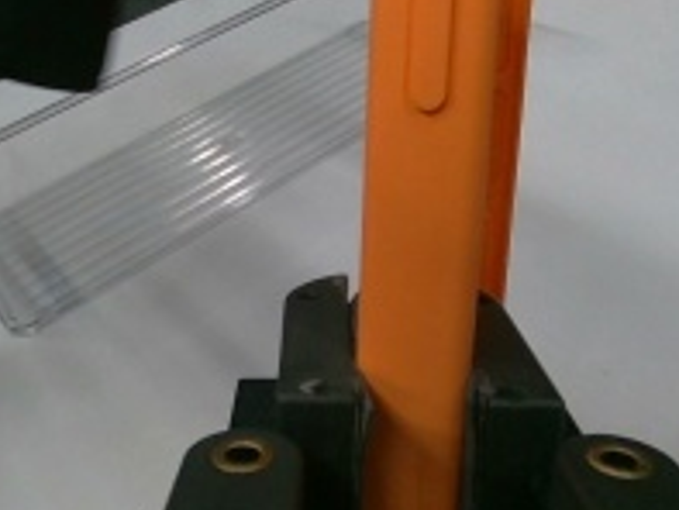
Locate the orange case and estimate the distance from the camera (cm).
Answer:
(436, 129), 7.0 cm

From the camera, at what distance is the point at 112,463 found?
0.708 ft

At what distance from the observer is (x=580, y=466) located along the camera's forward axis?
0.224 ft

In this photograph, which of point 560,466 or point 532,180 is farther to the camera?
point 532,180

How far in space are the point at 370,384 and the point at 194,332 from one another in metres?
0.18

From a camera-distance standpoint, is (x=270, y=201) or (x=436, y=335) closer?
(x=436, y=335)

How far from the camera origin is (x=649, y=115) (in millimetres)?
306

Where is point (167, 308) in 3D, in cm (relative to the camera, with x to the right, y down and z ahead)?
(-6.2, 1.9, 26.7)

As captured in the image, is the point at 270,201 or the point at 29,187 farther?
the point at 29,187

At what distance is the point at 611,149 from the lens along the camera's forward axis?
293 millimetres

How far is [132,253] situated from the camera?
297 mm

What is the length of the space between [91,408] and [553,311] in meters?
0.15

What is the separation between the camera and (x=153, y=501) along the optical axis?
0.20 meters

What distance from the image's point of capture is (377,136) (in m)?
0.07

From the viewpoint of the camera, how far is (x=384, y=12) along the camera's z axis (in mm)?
68

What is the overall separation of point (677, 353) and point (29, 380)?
8.04 inches

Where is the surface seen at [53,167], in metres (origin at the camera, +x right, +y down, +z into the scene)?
(-0.141, -0.043, 0.365)

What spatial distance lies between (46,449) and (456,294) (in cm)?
19.1
